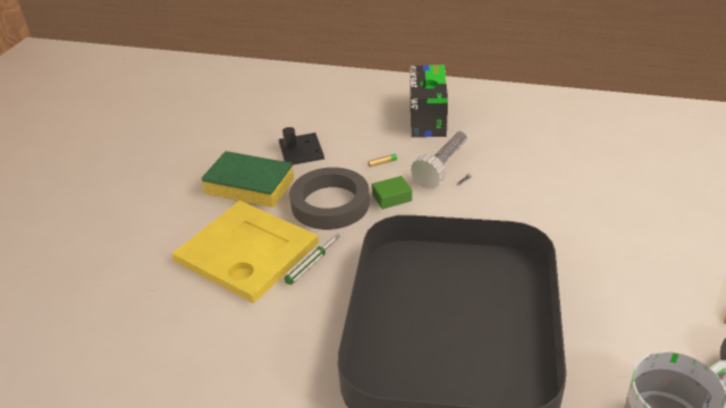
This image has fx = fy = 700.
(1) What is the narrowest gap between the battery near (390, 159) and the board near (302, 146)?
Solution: roughly 6.8 cm
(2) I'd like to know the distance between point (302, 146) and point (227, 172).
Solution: roughly 13.5 cm
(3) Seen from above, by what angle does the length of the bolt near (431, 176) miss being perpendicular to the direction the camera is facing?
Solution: roughly 56°
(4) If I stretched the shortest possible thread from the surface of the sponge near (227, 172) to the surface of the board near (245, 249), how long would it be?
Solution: roughly 1.2 cm
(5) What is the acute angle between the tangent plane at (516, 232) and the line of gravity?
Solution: roughly 0°
